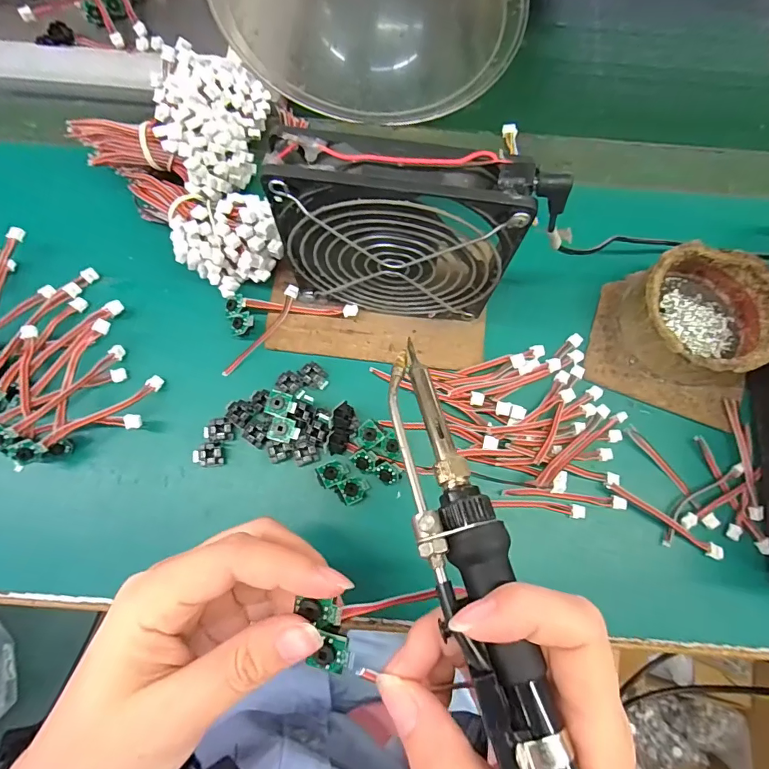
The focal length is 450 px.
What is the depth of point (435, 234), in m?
0.230
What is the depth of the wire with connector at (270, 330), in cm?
29.1
